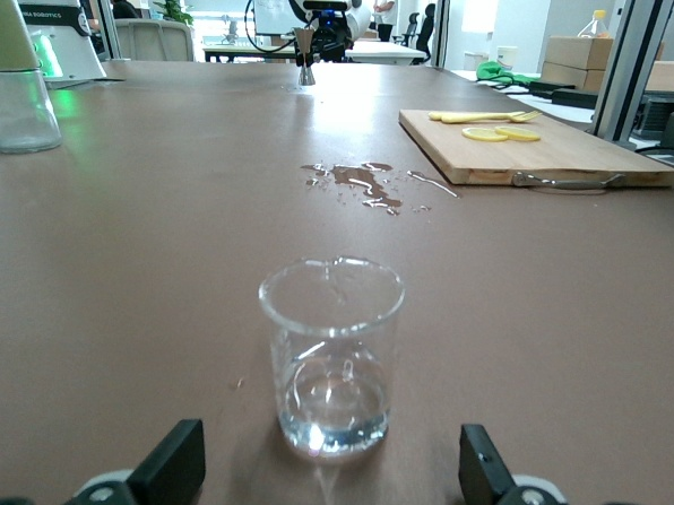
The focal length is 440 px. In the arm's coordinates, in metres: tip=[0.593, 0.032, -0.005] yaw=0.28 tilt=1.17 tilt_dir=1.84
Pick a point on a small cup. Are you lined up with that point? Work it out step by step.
Small cup: at (333, 310)
Spot straight below the gripper: (335, 432)
Gap right in the picture ≈ -0.004 m
Gap up in the picture ≈ 0.063 m
Picture right, in the arm's axes = (cos(yaw), sin(yaw)) = (cos(0.28), sin(0.28)) = (0.961, 0.276)
Picture up, in the arm's axes = (-sin(yaw), cos(yaw)) = (-0.276, 0.961)
Move = gap right · picture right + gap up · picture up = -0.004 · (0.961, 0.276) + 0.063 · (-0.276, 0.961) = (-0.021, 0.059) m
New position = tip + move = (0.593, 0.032) + (-0.021, 0.059) = (0.572, 0.091) m
Length of the move = √((-0.021)² + 0.059²) = 0.063 m
Lined up (within 0.02 m)? 0.063 ≥ 0.02, so no
